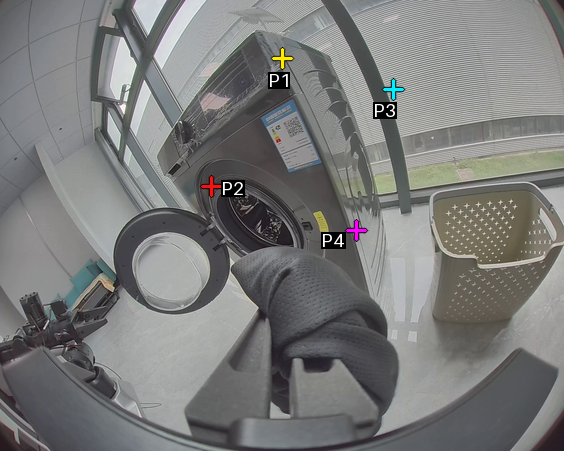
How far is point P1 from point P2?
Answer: 38.9 cm
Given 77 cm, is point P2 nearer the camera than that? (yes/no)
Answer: yes
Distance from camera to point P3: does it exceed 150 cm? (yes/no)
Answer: no
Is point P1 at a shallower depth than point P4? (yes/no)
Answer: yes
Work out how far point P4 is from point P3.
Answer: 82.0 cm
